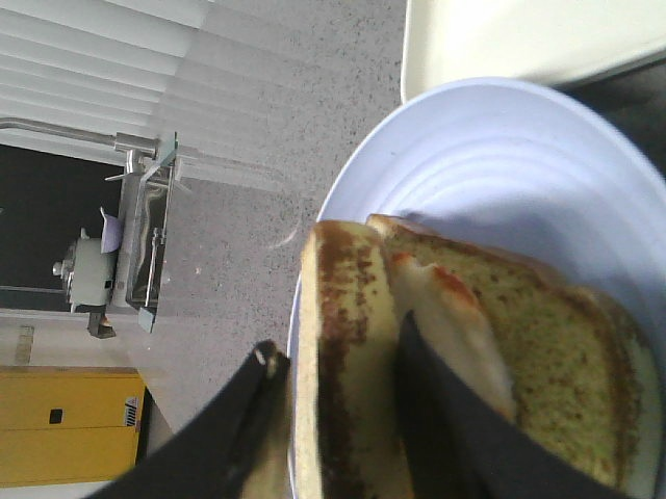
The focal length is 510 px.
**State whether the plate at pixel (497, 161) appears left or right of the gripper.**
right

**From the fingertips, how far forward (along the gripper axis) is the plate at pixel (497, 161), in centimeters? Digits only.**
8.9

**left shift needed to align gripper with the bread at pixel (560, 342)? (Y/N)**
N

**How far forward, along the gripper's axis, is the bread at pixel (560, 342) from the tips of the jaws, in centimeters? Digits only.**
2.1

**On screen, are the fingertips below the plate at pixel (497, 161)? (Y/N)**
Y

